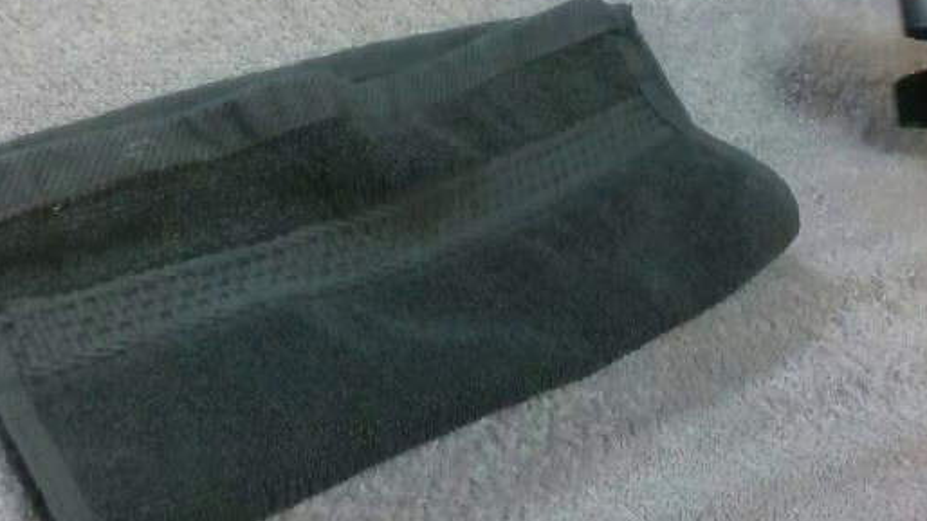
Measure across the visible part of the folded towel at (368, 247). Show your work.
Real size ≈ 14.4 cm
Opposite edges: (292, 66), (447, 434)
Size in pixels = √((447 − 292)² + (434 − 66)²) = 399 px
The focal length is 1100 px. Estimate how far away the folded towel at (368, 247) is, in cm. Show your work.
Depth = focal length × real size / size in pixels = 1100 × 14.4 / 399 = 39.7 cm
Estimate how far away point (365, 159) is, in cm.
39.0
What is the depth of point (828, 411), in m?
0.435
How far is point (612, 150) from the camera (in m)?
0.434
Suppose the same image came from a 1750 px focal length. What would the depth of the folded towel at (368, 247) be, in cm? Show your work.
Depth = focal length × real size / size in pixels = 1750 × 14.4 / 399 = 63.2 cm
